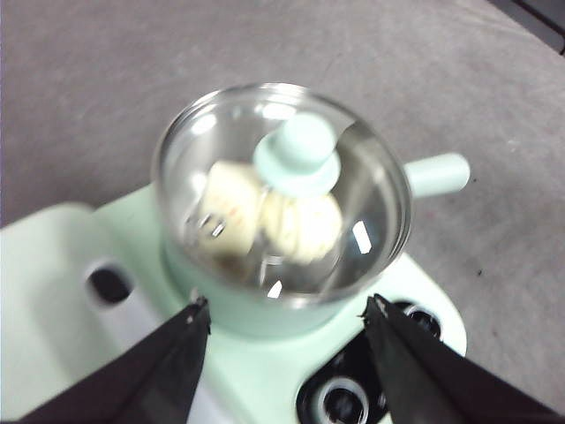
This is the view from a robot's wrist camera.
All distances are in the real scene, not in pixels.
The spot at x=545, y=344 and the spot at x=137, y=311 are 14.8 inches apart.
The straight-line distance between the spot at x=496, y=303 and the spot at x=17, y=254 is 15.9 inches.
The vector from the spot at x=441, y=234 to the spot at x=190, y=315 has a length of 14.6 inches.
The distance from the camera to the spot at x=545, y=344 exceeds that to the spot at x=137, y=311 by 7.1 inches.
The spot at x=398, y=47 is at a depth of 22.9 inches.
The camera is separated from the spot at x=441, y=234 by 16.7 inches.
